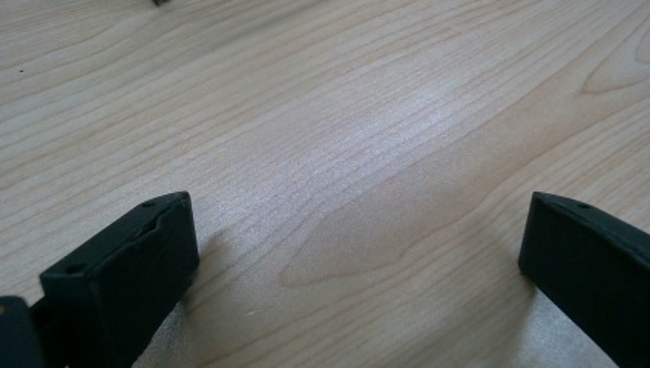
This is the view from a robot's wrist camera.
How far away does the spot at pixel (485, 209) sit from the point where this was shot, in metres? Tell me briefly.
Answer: The spot at pixel (485, 209) appears at a camera distance of 0.105 metres.
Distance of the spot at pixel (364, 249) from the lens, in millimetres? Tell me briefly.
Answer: Seen from the camera, the spot at pixel (364, 249) lies at a depth of 99 millimetres.
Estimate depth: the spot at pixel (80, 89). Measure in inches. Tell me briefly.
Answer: The estimated depth of the spot at pixel (80, 89) from the camera is 4.9 inches.
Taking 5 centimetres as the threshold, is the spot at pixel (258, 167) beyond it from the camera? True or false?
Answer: true
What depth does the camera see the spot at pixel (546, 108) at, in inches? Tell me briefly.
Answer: From the lens, the spot at pixel (546, 108) is about 4.8 inches away.
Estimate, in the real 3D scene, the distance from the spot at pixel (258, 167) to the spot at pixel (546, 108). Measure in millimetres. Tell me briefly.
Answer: The distance from the spot at pixel (258, 167) to the spot at pixel (546, 108) is 108 millimetres.
